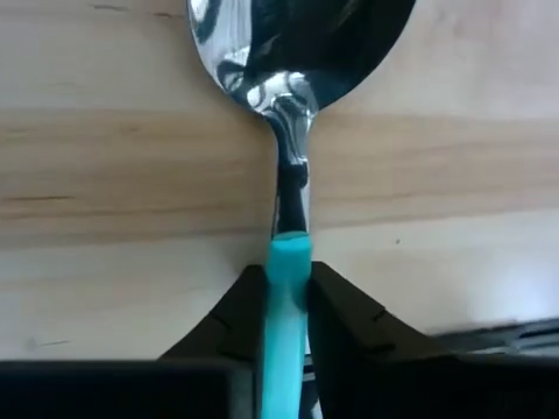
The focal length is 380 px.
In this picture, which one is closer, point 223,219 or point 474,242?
point 223,219

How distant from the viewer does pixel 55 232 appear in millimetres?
84

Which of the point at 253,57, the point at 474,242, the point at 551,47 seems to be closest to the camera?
the point at 253,57

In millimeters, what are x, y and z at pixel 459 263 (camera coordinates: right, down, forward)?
(63, 19, 137)

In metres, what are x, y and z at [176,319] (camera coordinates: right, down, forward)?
(-0.032, 0.034, 0.115)

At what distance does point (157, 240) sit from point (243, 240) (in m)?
0.022

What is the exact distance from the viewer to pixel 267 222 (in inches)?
3.84

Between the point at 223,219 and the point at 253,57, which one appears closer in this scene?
the point at 253,57

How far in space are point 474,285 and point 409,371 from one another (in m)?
0.119

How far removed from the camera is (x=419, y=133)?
0.316 ft

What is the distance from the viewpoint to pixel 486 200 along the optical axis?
0.120 meters

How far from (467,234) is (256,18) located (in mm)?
99

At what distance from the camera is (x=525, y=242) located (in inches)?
5.54

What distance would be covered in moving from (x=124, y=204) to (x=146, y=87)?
2.8 cm

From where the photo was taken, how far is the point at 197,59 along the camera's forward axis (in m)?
0.069

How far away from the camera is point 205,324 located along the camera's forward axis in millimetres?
68

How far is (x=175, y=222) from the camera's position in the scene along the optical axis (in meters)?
0.091

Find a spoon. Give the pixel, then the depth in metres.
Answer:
(292, 71), 0.074 metres
